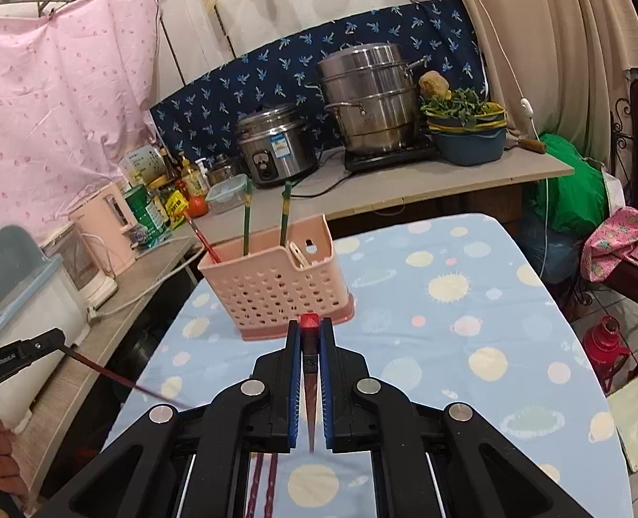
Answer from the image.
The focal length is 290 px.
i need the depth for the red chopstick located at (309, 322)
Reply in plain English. Along the camera's viewing axis, the red chopstick located at (309, 322) is 11.5 centimeters out.
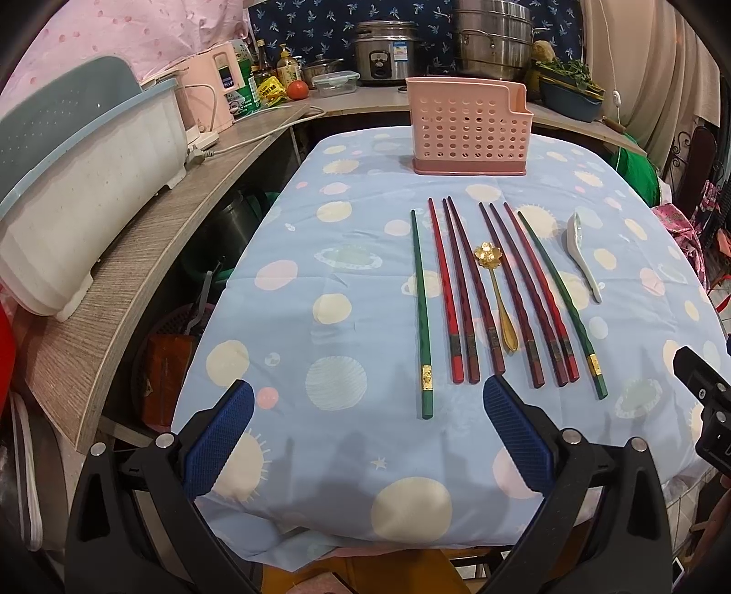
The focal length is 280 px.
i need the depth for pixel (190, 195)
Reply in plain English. Along the camera's viewing axis, pixel (190, 195) is 31.9 centimeters out.
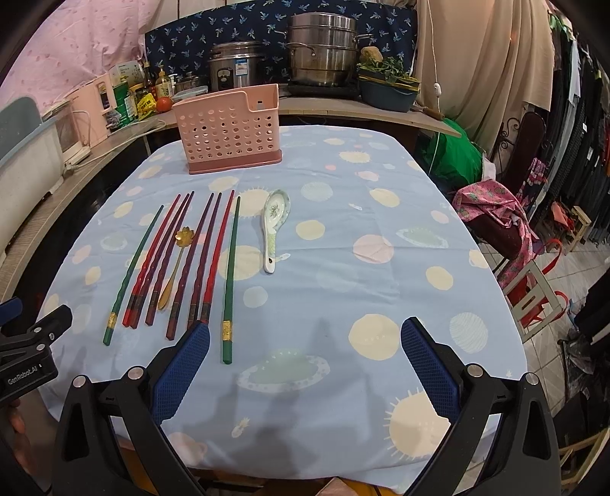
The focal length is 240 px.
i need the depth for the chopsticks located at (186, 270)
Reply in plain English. Along the camera's viewing axis, the chopsticks located at (186, 270) is 24.3 centimeters out.
